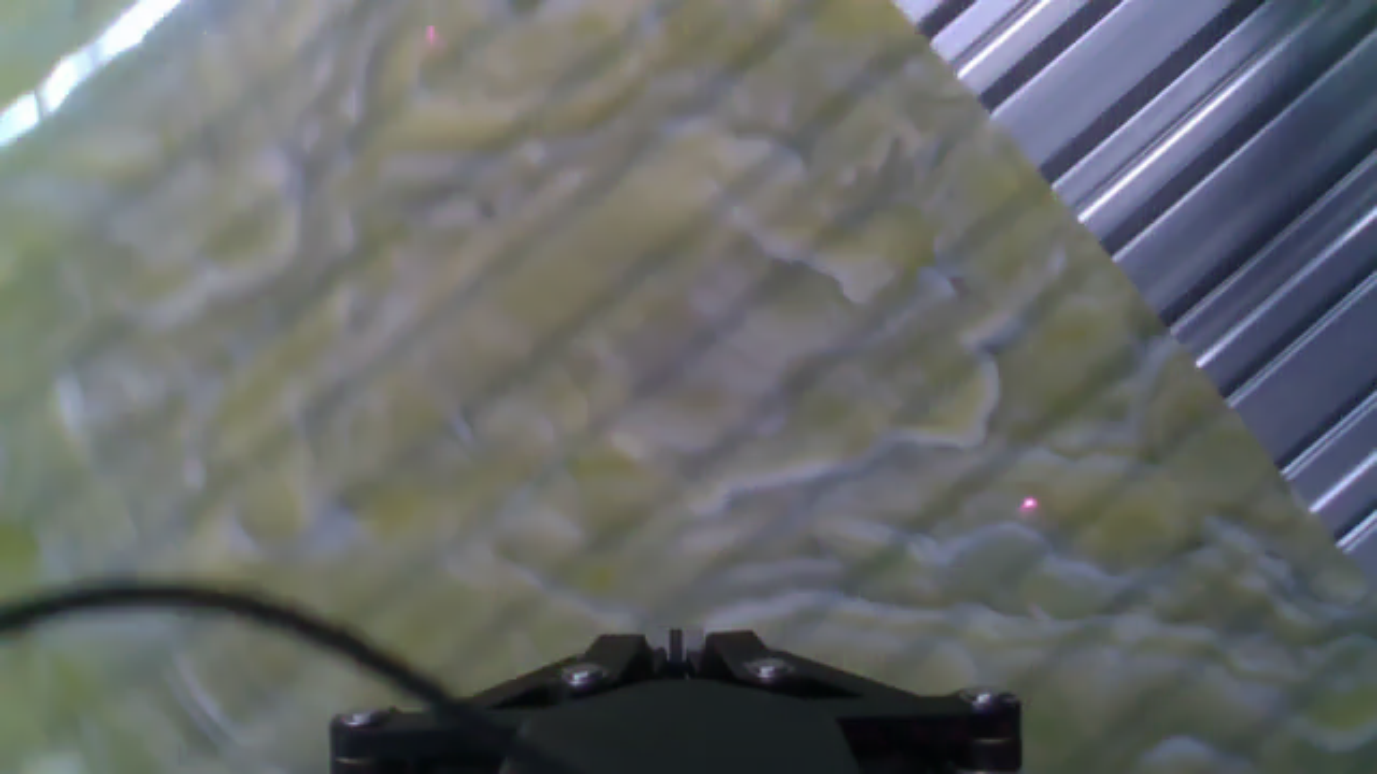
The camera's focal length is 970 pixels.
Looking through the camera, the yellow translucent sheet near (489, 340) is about 39.6 cm away.
